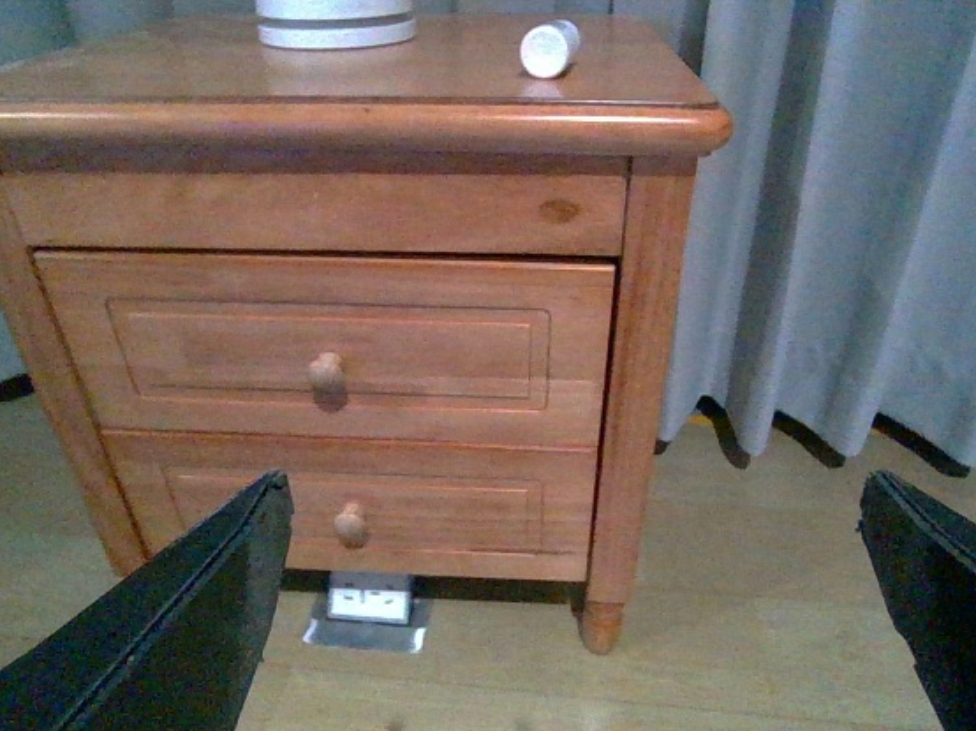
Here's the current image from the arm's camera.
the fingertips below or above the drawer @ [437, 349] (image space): Below
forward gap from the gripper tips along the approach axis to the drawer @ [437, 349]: 34.2 centimetres
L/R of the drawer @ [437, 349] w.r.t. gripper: Left
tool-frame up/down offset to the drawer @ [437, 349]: Down by 18.0 centimetres
